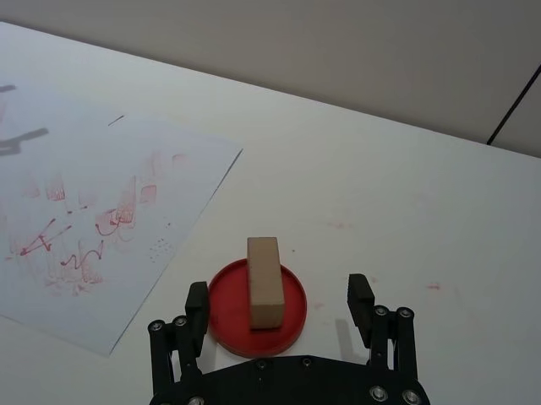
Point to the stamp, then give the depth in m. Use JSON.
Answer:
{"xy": [265, 281], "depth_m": 0.200}

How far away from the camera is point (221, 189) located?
0.917ft

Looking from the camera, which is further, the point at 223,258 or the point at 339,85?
the point at 339,85

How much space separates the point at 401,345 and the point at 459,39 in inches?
12.69

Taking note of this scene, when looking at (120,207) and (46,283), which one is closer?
(46,283)

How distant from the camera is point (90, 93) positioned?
0.329 meters

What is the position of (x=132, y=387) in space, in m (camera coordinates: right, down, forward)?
(-0.084, 0.111, 0.196)

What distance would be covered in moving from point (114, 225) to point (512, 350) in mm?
302

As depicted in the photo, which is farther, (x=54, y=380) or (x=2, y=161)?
(x=2, y=161)

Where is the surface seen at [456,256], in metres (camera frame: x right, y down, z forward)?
(0.148, 0.043, 0.266)

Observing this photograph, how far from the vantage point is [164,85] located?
1.129ft

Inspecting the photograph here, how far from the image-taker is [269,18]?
14.31 inches

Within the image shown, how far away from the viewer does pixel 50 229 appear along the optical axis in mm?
245

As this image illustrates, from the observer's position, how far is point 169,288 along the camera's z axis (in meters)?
0.231

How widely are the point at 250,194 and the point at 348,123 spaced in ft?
0.444

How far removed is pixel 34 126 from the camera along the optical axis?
297 mm

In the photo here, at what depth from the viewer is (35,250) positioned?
23.6 centimetres

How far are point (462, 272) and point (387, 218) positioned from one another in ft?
0.231
